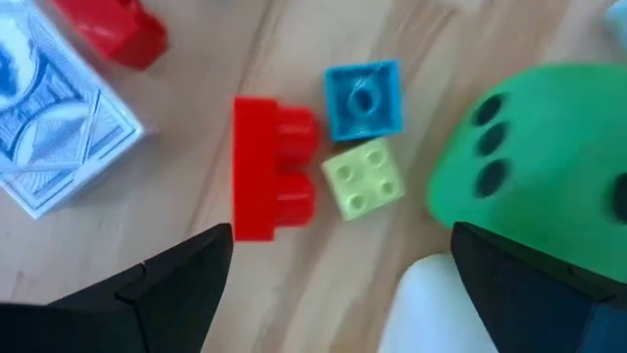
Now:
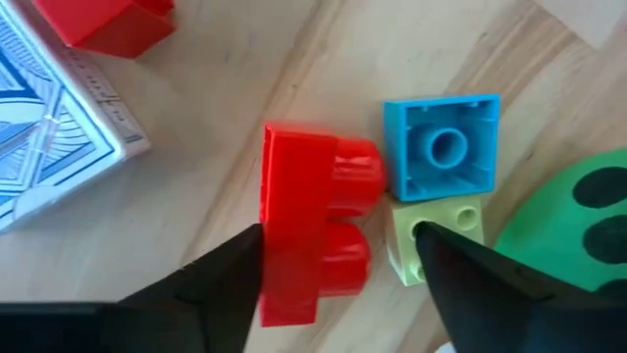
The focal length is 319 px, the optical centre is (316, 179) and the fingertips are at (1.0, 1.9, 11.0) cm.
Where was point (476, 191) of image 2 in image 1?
[387, 132]
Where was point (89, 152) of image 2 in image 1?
[119, 133]
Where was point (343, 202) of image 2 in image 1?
[289, 152]
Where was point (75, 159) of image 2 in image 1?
[111, 138]
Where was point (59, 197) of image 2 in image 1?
[102, 168]
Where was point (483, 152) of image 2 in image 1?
[390, 102]
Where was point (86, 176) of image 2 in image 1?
[119, 150]
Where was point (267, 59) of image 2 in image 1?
[235, 58]
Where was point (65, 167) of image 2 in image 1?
[105, 145]
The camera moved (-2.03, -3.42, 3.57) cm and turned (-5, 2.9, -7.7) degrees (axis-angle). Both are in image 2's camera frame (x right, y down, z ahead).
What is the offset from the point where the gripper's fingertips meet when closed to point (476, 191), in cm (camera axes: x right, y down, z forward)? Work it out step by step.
Same point in image 1: (387, 132)
Lens distortion: small
With the camera's turn undone = (387, 132) rotated by (5, -2.9, 7.7) degrees = (379, 113)
Parallax in x = 379 − 476 = -97 px
Pixels from centre = 379 − 316 = 63 px
Depth = (focal length × move right − pixels from centre × move ahead) / parallax = (319 × (-2.03) − 63 × 3.57) / (-97) = (-647.57 − 224.91) / (-97) = -872.48 / (-97) = 9.0 cm
Right of the camera = (x − centre x) × depth / focal length = (476 − 316) × 9.0 / 319 = 4.5 cm
Down from the camera = (y − centre y) × depth / focal length = (191 − 179) × 9.0 / 319 = 0.3 cm
Offset = (right, down, depth) − fingertips = (4.5, 0.3, 9.0) − (1.0, 1.9, 11.0) = (3.5, -1.6, -2.0) cm
Would the fingertips close on that exact spot? no
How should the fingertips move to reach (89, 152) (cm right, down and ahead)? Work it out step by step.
Same point in image 1: (119, 133)
Lens distortion: small
With the camera's turn undone = (119, 133) rotated by (5, -2.9, 7.7) degrees = (102, 73)
Parallax in y = 73 − 152 = -79 px
Pixels from centre = 73 − 179 = -106 px
Depth = (focal length × move down − pixels from centre × move ahead) / parallax = (319 × (-3.42) − (-106) × 3.57) / (-79) = (-1090.98 − (-378.42)) / (-79) = -712.56 / (-79) = 9.0 cm
Right of the camera = (x − centre x) × depth / focal length = (89 − 316) × 9.0 / 319 = -6.4 cm
Down from the camera = (y − centre y) × depth / focal length = (152 − 179) × 9.0 / 319 = -0.8 cm
Offset = (right, down, depth) − fingertips = (-6.4, -0.8, 9.0) − (1.0, 1.9, 11.0) = (-7.4, -2.7, -2.0) cm
Would the fingertips close on that exact spot? no
